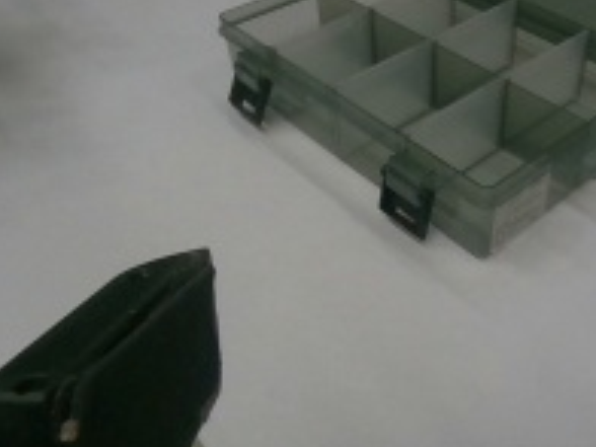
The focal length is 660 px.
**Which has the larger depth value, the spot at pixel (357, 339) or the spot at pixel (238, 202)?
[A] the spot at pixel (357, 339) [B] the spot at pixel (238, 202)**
B

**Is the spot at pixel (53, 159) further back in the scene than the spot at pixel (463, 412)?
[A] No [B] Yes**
B

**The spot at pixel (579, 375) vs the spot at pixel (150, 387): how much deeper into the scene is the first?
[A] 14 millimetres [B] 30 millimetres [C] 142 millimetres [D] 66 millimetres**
C

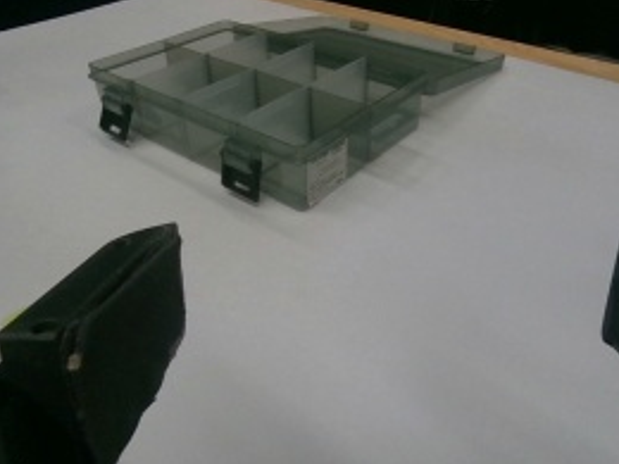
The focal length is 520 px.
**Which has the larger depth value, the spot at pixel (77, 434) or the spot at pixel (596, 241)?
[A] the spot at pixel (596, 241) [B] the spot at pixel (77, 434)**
A

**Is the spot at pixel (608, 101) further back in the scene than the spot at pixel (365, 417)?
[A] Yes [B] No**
A

